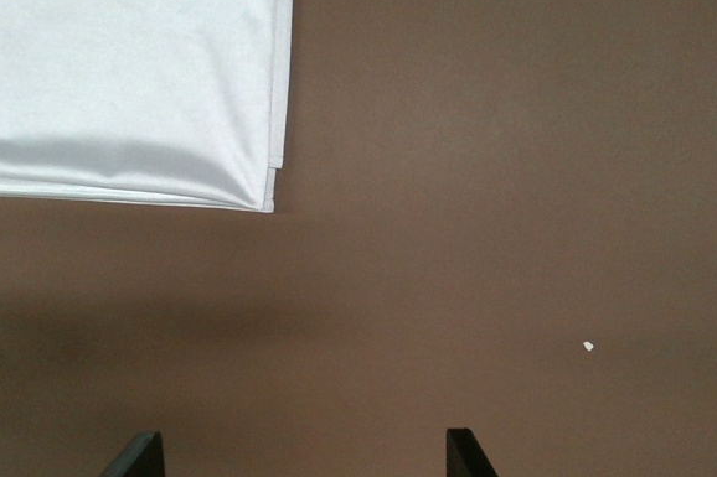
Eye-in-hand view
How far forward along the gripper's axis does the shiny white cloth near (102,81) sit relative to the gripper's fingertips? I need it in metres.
0.255 metres forward.
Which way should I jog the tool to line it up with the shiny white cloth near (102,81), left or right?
Going by the photo, left.
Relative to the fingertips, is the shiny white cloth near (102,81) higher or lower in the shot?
In the shot, the shiny white cloth near (102,81) appears higher than the fingertips.
